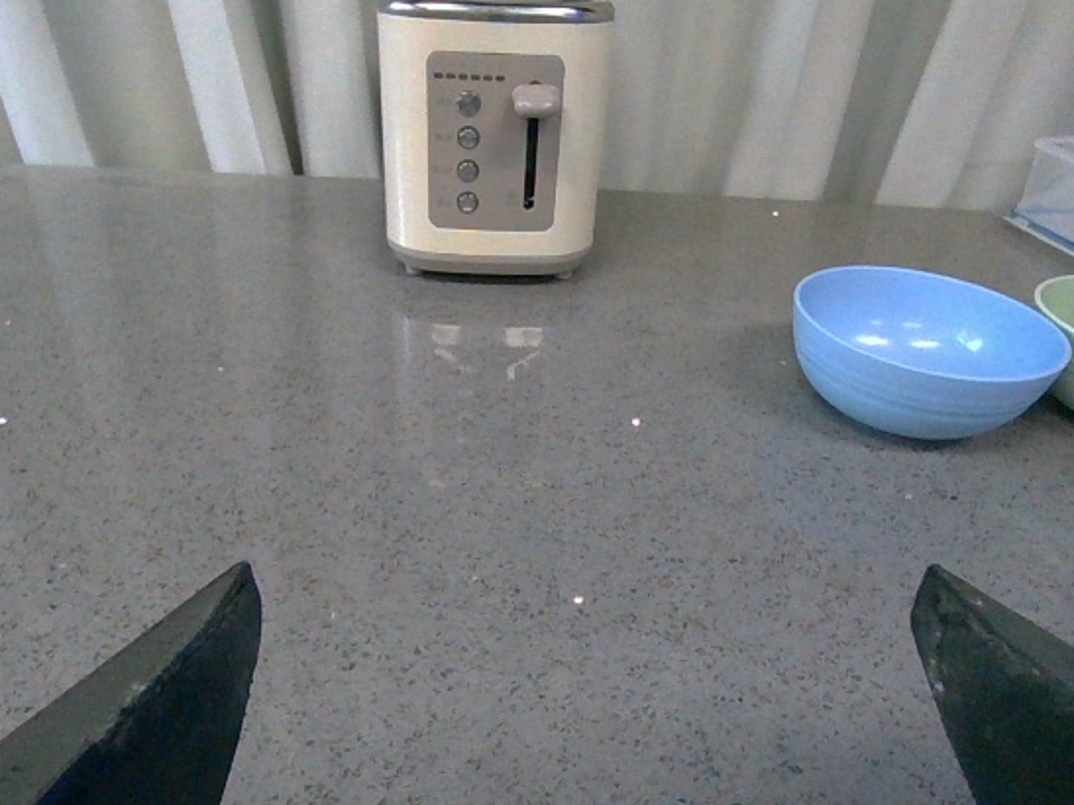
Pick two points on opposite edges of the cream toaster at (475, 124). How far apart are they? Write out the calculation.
Real size ≈ 14.2 cm
Edge pixels: (384, 122), (604, 128)
Size in pixels = √((604 − 384)² + (128 − 122)²) = 220 px
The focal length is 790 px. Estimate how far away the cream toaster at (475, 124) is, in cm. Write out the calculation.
Distance from the camera = focal length × real size ÷ size in pixels = 790 × 14.2 ÷ 220 = 51.0 cm
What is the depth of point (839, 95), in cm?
72.3
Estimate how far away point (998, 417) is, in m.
0.371
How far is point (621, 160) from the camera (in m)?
0.779
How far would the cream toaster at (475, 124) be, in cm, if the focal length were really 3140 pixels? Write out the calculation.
Distance from the camera = focal length × real size ÷ size in pixels = 3140 × 14.2 ÷ 220 = 202.7 cm
